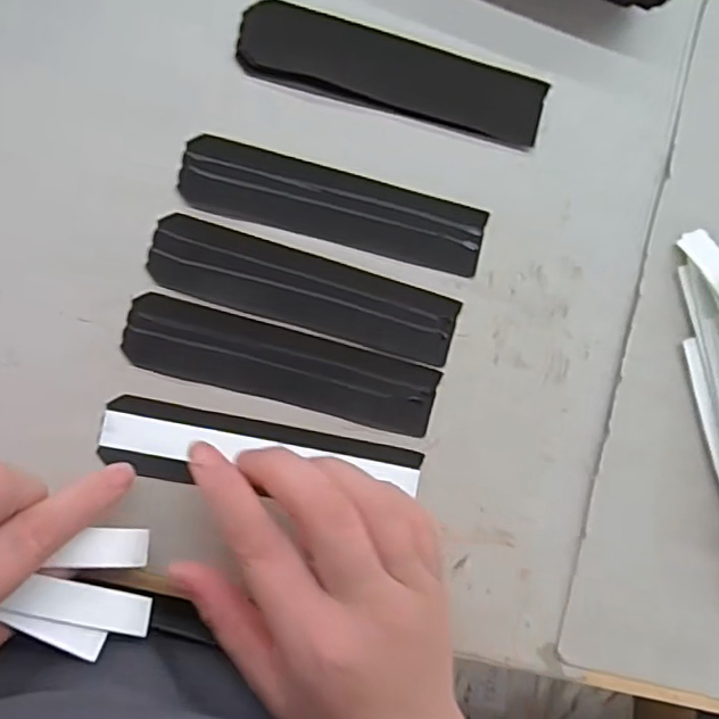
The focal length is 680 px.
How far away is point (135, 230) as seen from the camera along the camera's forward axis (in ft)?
0.922

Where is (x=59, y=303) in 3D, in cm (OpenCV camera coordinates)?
(-12.7, -2.4, 27.2)

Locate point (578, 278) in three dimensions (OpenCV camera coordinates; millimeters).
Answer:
(101, -38, 345)

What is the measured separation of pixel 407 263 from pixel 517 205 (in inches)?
2.40

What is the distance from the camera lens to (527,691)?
975 mm

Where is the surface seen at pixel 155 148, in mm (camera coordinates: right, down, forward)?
(-89, -91, 286)

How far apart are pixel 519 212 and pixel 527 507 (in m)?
0.138

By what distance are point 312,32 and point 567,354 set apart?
189 mm

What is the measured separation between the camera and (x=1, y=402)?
0.262m

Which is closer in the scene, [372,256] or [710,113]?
[372,256]

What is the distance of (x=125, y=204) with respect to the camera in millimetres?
280

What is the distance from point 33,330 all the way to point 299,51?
169 mm

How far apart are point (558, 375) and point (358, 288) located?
105mm

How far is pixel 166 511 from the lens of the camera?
282 mm

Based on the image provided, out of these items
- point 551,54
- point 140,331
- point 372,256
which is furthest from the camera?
point 551,54

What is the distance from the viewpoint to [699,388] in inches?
14.16

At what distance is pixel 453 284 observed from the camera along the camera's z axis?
326mm

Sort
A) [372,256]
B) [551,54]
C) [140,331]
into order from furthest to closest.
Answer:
[551,54], [372,256], [140,331]

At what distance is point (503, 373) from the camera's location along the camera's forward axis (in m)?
0.332

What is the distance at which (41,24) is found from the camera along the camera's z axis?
27.2cm

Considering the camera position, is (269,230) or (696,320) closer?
(269,230)

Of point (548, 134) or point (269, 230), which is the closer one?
point (269, 230)

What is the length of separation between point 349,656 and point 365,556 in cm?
3.4
